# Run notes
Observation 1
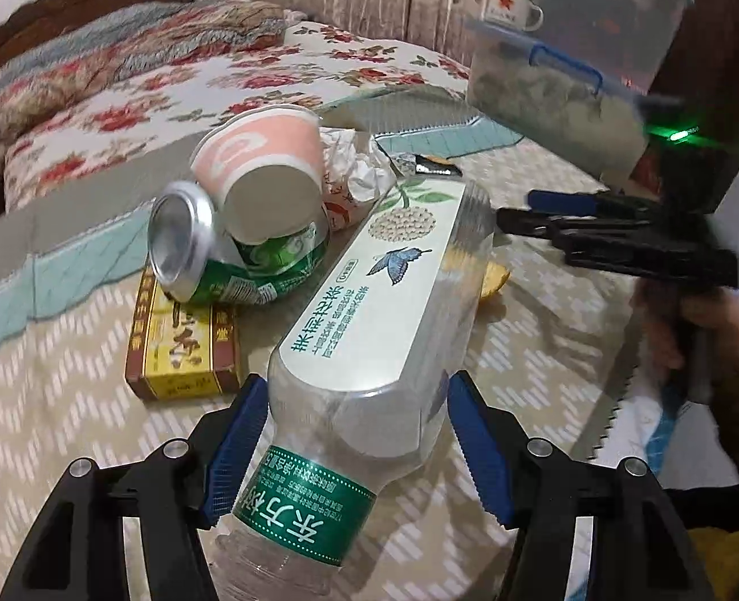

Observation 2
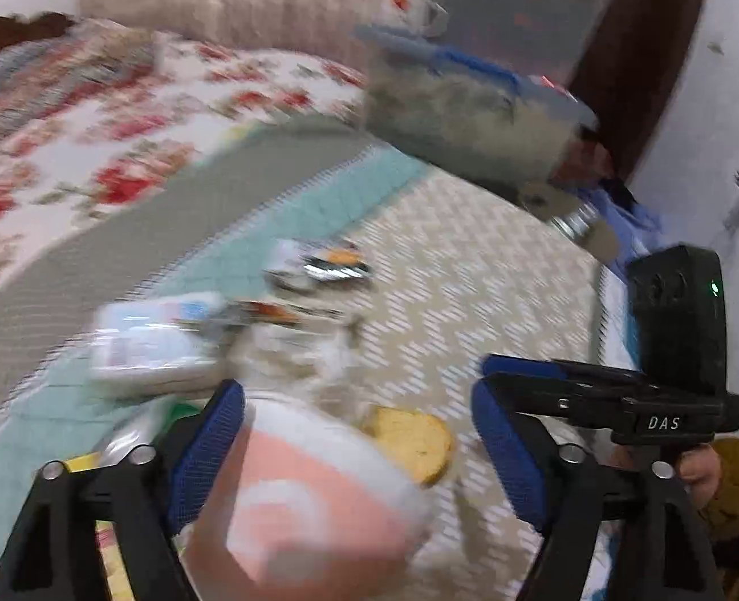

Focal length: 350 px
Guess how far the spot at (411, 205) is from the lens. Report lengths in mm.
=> approx. 416 millimetres
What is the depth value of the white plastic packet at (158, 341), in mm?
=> approx. 184 millimetres
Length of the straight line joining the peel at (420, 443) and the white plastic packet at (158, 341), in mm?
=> approx. 167 millimetres
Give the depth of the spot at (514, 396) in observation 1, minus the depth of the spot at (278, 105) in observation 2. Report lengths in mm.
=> -567 millimetres
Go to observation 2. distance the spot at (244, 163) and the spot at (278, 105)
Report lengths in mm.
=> approx. 453 millimetres
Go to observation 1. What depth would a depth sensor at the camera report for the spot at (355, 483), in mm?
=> approx. 92 millimetres
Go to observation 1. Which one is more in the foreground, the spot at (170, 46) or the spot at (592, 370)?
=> the spot at (592, 370)
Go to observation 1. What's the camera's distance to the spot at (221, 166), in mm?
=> approx. 165 millimetres
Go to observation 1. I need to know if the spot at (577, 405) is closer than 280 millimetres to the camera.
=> yes
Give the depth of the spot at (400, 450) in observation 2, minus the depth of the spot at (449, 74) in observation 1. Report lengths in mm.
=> -823 millimetres
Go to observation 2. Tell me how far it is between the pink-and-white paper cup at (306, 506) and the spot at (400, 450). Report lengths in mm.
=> approx. 104 millimetres
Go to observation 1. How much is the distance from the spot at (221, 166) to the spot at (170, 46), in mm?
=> approx. 1364 millimetres
